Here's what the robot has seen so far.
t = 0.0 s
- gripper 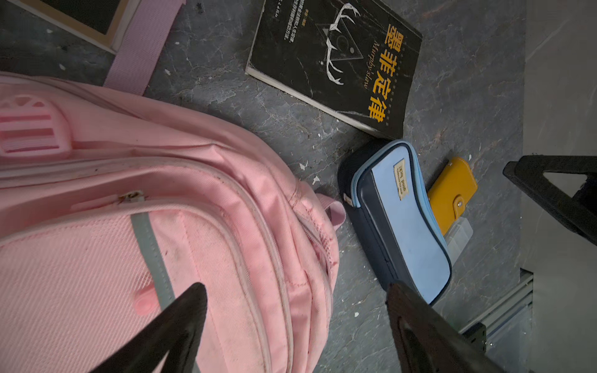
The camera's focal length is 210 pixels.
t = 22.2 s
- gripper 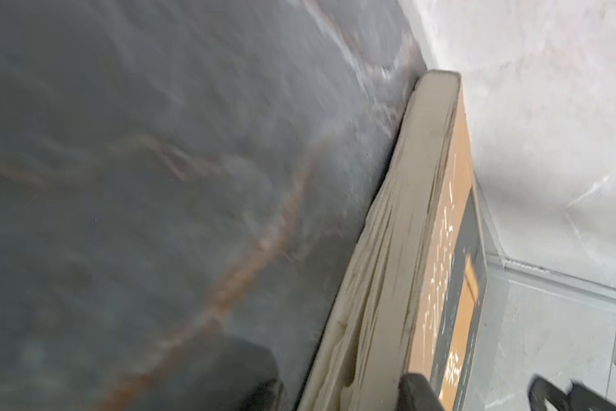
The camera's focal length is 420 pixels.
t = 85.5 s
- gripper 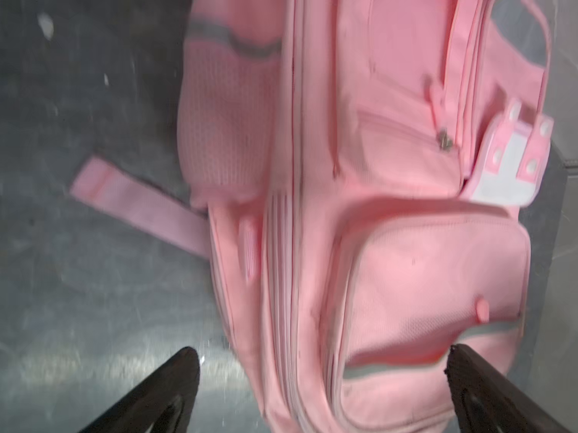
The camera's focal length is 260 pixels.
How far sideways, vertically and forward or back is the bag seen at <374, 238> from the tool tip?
3.2 centimeters right, 0.9 centimeters up and 7.1 centimeters forward.
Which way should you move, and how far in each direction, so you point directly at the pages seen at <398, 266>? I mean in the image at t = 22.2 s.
1.6 centimeters right and 1.7 centimeters up.
